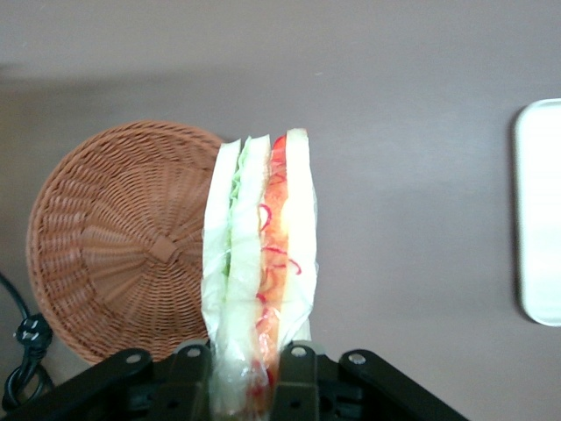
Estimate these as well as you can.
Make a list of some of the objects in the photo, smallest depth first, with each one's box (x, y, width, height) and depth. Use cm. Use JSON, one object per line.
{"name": "white plastic tray", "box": [515, 99, 46, 227], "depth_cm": 39.8}
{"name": "brown wicker basket", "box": [27, 121, 194, 242], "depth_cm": 41.9}

